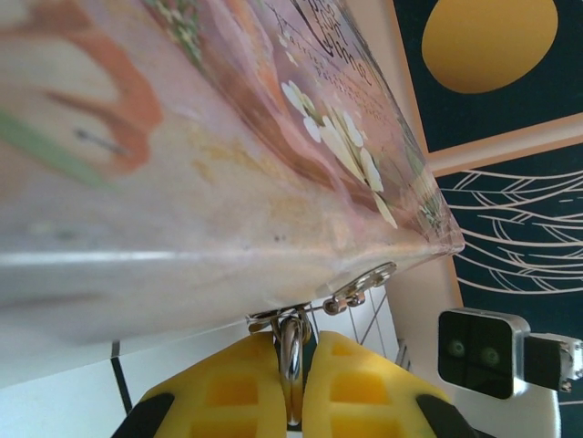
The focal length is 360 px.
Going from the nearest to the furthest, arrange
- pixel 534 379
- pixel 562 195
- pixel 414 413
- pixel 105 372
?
pixel 414 413 < pixel 105 372 < pixel 534 379 < pixel 562 195

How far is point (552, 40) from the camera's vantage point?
1.675 feet

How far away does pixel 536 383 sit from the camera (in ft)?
0.596

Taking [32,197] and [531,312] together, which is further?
[531,312]

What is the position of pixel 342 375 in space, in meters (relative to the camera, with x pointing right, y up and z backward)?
(0.010, -0.030, -0.070)

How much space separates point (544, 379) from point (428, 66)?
0.527 metres

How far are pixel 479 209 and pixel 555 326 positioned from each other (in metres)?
0.215

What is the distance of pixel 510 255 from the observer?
57.2 cm

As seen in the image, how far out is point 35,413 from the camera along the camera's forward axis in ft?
0.407

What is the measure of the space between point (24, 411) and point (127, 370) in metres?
0.041

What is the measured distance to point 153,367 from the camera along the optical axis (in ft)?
0.559

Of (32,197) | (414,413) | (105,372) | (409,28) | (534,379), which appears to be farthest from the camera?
(409,28)

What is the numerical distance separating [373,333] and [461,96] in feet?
1.288

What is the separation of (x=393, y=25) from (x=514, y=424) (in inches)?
23.26

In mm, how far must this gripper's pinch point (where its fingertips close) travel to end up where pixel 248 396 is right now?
30

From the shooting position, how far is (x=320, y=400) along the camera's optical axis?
61 mm

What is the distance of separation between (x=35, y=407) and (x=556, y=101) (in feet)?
2.177

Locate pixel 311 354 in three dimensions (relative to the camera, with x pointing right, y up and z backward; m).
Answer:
(0.005, -0.029, -0.078)

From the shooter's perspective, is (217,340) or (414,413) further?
(217,340)

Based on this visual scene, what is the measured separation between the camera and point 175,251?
0.043 metres

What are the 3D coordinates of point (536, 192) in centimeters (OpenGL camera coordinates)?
(37.7, 4.3, -54.6)

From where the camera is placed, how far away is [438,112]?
584 millimetres

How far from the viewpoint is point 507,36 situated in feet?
1.741

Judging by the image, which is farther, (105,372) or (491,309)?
(491,309)

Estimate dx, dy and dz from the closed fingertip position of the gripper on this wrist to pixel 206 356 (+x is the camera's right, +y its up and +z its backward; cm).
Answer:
(-4.8, -4.2, -10.9)

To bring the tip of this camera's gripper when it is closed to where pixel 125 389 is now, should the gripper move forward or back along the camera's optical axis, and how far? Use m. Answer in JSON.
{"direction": "forward", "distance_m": 0.061}

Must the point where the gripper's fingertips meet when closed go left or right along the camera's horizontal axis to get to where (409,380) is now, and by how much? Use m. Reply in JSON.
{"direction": "right", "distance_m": 0.021}
